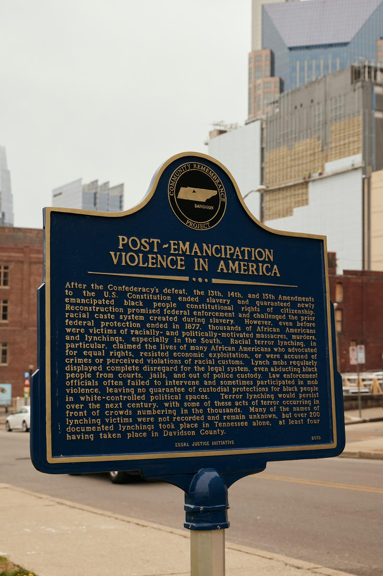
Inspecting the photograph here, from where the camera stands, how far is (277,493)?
48.1 feet

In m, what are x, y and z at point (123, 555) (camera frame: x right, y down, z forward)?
(-0.75, 2.95, 9.03)

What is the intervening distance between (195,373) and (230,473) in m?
0.71

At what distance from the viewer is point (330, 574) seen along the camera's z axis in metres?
8.25

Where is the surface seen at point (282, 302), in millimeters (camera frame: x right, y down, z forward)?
(640, 101, 5695)

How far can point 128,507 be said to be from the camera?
44.0 feet

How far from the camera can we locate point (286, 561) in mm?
8847

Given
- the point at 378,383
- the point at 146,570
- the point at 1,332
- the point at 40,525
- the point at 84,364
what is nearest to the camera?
the point at 84,364

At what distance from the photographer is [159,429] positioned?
4.97m

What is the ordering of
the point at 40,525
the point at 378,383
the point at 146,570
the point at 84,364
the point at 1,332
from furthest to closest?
the point at 1,332, the point at 378,383, the point at 40,525, the point at 146,570, the point at 84,364

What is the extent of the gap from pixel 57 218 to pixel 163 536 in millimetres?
6312

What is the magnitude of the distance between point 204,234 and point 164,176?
0.47 meters

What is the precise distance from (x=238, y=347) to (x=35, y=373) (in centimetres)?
140

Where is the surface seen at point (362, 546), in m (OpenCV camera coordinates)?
(2.10, 3.16, 9.95)

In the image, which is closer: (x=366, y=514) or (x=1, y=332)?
(x=366, y=514)

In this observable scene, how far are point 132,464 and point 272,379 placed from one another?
1.19 m

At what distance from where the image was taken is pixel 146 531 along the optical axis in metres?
10.5

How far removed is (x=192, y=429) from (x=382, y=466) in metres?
15.5

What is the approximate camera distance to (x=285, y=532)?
10.9m

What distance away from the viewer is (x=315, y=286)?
5.90 m

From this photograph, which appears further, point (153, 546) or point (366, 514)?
point (366, 514)

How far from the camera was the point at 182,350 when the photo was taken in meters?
5.16
